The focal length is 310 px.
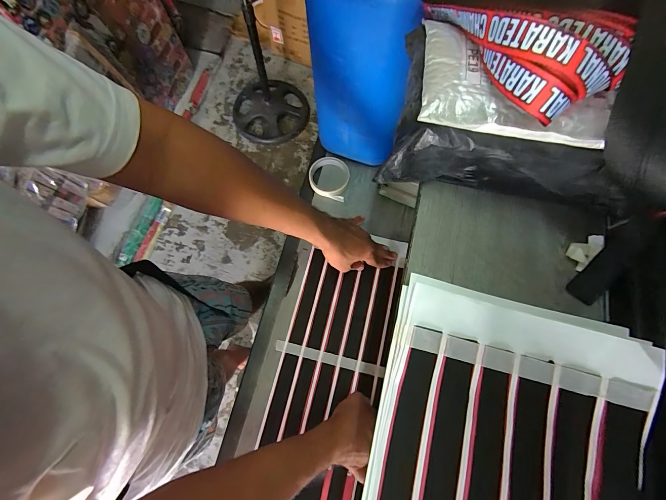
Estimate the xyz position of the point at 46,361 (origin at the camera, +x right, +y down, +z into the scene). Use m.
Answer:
(-0.224, 0.087, 0.242)

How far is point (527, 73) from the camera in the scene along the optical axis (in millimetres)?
223

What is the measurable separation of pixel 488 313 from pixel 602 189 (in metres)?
0.157

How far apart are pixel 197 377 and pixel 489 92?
1.762ft

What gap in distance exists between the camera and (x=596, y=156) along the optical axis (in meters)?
0.267

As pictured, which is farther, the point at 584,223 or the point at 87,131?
the point at 584,223

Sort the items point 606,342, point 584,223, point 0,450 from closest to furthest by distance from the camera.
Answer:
1. point 0,450
2. point 606,342
3. point 584,223

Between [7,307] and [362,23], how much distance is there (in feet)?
1.521

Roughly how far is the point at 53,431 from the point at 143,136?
25.6 cm

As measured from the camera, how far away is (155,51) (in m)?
1.451

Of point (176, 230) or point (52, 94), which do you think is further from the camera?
point (176, 230)

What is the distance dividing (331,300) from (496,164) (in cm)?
38.9

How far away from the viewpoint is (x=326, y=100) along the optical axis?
1.804ft

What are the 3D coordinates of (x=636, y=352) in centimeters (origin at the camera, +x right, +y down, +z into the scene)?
(25.5, 8.6, 25.9)

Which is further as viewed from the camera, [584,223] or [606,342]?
[584,223]

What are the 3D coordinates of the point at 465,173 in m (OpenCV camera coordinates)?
(0.147, -0.084, 0.342)

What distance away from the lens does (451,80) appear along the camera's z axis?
26.5 cm

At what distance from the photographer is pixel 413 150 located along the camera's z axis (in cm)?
30.3

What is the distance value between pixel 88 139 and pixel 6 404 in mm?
204

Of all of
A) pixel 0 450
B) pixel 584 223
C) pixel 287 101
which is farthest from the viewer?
pixel 287 101

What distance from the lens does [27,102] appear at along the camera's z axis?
215mm

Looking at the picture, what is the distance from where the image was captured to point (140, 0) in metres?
1.338

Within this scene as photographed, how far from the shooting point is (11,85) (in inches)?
8.20
